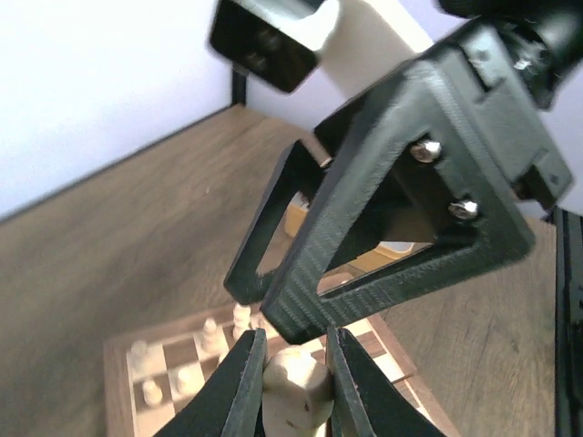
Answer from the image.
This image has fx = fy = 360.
Of the spot at (300, 334) and the spot at (231, 303), which lies nearer to the camera?
Answer:
the spot at (300, 334)
What distance is there between the spot at (168, 222) and the spot at (244, 147)? No need to be exact. Say it as you would aloud.
Answer:
two hundred fifty-three millimetres
How much distance separates the camera from the spot at (79, 270)? No need to be exact. Say it as you would aloud.
Answer:
four hundred forty-five millimetres
The spot at (124, 113) is less than 900 millimetres from camera, true?
Answer:
yep
